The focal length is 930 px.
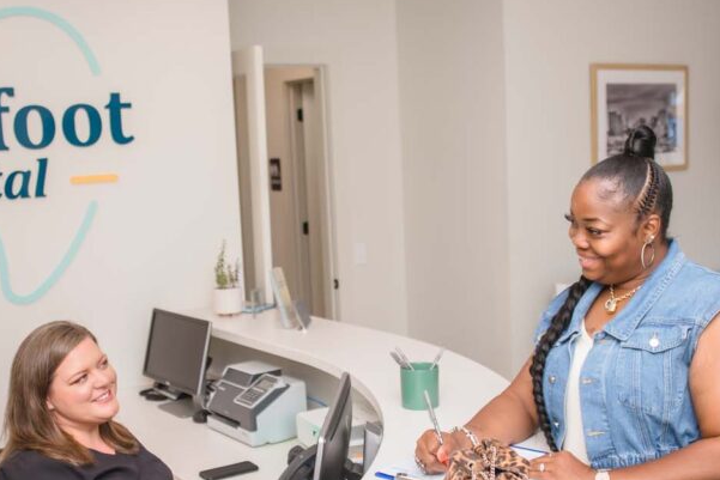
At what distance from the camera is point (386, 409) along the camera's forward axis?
2.56 metres

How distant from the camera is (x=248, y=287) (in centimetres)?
479

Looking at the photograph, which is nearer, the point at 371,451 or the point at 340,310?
the point at 371,451

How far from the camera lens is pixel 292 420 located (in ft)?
11.0

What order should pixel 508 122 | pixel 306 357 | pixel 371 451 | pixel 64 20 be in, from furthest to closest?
pixel 508 122 → pixel 64 20 → pixel 306 357 → pixel 371 451

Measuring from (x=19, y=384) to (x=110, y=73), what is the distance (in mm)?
2241

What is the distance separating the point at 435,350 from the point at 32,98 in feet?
6.47

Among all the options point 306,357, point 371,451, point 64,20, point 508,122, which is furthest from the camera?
point 508,122

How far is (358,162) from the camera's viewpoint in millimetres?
5496

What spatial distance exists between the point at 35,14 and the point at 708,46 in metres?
4.04

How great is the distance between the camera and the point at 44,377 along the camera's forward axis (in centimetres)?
207

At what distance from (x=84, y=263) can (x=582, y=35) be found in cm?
296

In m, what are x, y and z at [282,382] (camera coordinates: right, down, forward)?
(-0.28, 0.52, 3.36)

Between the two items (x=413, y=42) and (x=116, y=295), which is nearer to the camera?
(x=116, y=295)

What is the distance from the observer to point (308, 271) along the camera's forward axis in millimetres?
6464

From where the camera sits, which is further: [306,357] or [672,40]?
[672,40]

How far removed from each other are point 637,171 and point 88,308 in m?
2.88

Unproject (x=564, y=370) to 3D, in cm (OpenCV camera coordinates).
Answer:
(41, 26, 186)

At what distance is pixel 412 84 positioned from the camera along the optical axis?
18.1 ft

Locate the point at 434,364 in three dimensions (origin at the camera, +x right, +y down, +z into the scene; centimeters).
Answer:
(20, 34, 256)

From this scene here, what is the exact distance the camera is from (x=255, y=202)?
4353mm

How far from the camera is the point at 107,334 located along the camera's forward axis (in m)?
4.06

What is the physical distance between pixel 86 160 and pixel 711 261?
3965 millimetres
